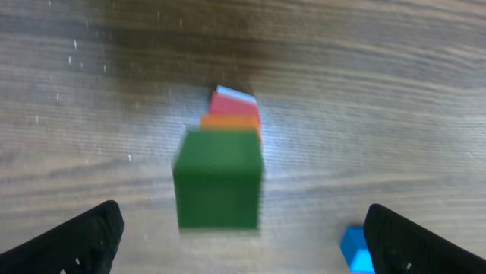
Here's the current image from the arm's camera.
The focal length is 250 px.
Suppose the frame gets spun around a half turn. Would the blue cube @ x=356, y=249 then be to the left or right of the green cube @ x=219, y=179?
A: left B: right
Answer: A
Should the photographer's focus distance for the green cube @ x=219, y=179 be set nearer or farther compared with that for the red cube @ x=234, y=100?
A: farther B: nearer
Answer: B
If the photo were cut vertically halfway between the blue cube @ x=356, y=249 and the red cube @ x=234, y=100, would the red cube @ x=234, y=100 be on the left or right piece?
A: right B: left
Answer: B
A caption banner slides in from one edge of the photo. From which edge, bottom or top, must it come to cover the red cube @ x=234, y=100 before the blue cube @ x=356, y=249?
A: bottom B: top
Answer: B
